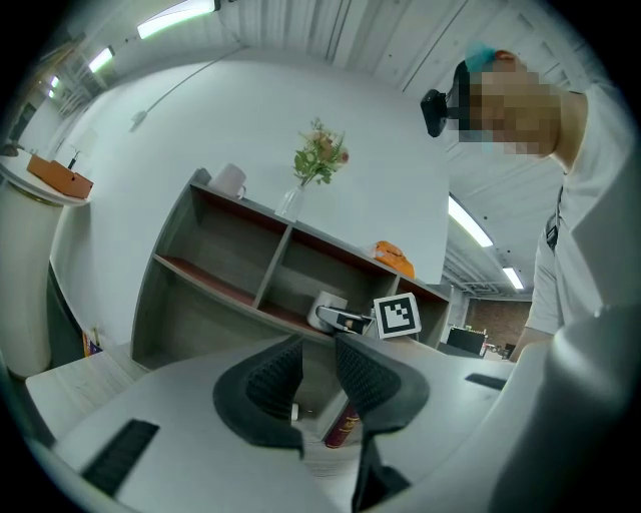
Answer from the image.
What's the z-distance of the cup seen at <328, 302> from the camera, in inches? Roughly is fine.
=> 14 in
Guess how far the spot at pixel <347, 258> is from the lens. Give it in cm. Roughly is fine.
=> 42 cm
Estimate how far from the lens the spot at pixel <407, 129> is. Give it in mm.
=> 700 mm
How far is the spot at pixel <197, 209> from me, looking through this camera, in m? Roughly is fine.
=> 0.37 m
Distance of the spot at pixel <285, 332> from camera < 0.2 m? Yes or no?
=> No
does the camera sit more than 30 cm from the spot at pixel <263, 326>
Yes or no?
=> Yes
